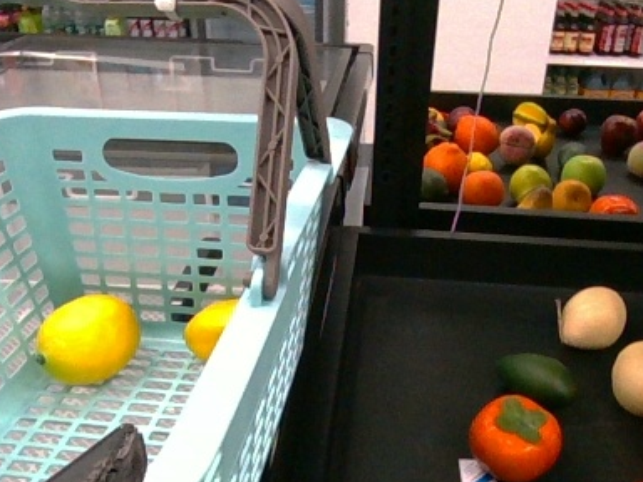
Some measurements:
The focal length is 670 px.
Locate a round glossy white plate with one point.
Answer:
Not found.
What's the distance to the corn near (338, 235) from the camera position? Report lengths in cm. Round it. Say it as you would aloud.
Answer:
No corn visible.
